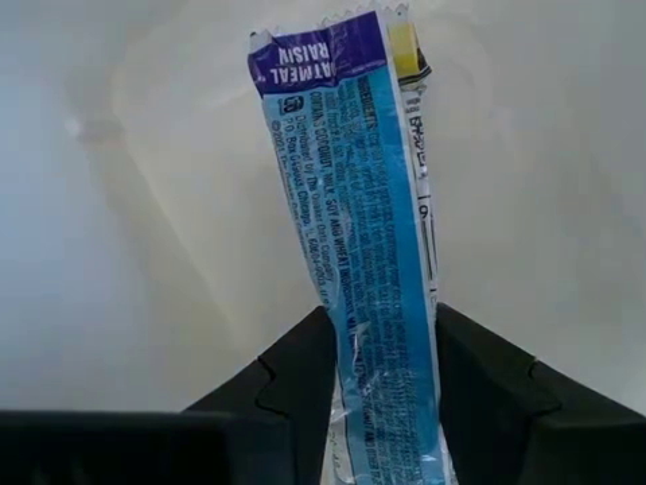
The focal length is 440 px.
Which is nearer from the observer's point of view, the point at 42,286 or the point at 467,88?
the point at 467,88

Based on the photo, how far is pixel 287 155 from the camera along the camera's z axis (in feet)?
0.318

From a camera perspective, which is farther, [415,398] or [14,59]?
[14,59]

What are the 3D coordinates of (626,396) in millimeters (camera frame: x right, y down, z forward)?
(111, 56, 157)

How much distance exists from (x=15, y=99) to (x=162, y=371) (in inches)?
4.45

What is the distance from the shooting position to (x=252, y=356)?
0.168m

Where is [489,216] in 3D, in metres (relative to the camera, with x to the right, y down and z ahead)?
(0.054, -0.008, 0.142)

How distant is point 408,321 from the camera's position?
9.6cm

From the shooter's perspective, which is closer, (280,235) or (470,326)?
(470,326)

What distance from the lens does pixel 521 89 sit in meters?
0.130

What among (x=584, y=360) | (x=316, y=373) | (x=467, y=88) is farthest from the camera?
(x=584, y=360)

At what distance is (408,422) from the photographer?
0.098 m

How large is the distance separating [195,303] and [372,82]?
0.359 feet

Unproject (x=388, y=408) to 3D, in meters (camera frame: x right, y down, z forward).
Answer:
(0.015, 0.038, 0.098)

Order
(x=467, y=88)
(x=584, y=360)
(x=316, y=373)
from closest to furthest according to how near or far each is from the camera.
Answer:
1. (x=316, y=373)
2. (x=467, y=88)
3. (x=584, y=360)

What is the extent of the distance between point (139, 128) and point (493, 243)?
0.124m

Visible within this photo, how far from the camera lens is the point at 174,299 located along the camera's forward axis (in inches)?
6.48

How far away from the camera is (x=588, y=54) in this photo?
0.127 m

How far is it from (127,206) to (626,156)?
0.545ft

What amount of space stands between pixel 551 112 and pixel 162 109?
0.122 meters

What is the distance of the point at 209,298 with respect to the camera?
162 millimetres

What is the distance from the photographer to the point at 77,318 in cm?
17.3

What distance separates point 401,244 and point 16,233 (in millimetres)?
152
